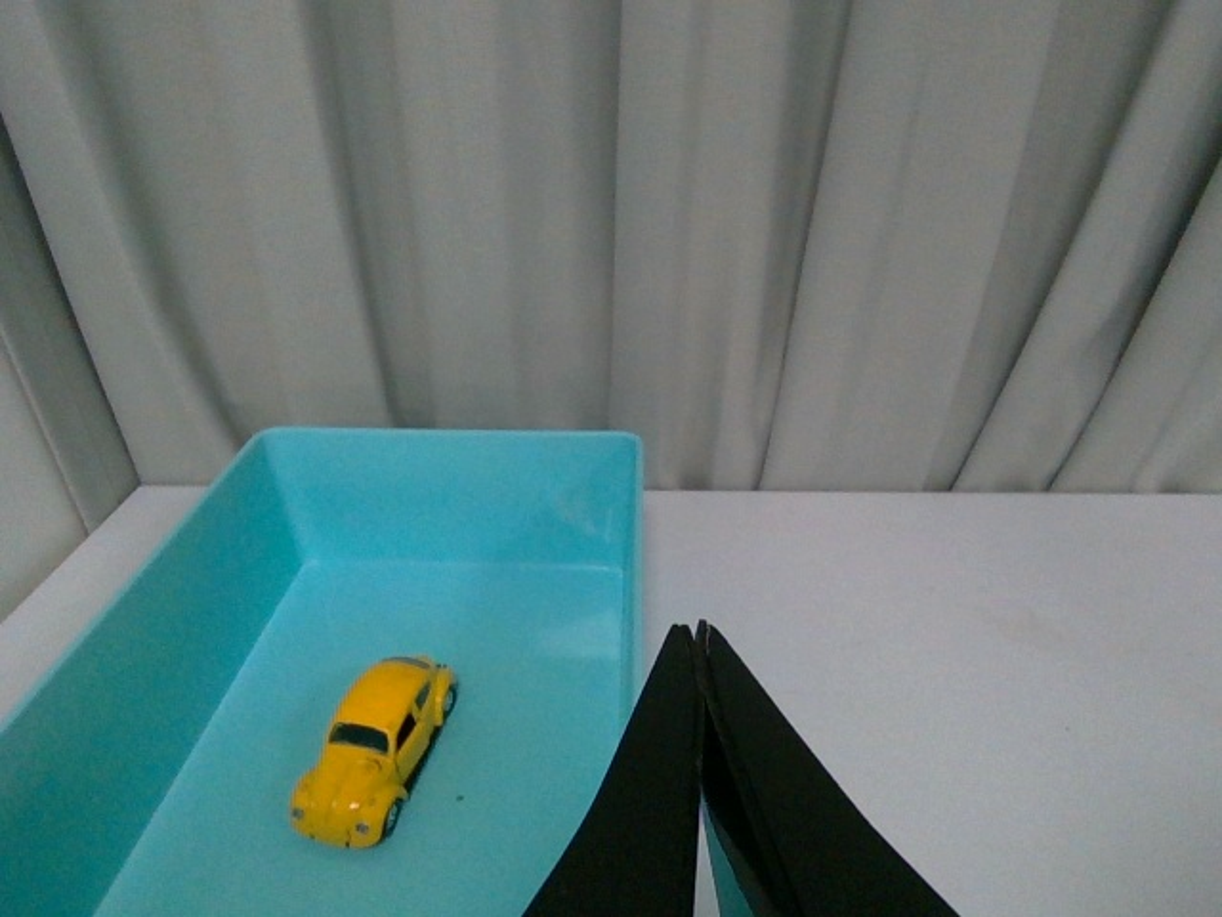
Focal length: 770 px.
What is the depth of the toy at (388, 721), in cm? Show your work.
Physical size ≈ 9.7 cm
Edges: (328, 842), (421, 656)
Size in pixels = √((421 − 328)² + (842 − 656)²) = 208 px
Distance from the camera = focal length × physical size ÷ size in pixels = 770 × 9.7 ÷ 208 = 35.9 cm
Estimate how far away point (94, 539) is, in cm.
55.7
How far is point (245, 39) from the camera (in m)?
0.414
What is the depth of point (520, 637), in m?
0.472
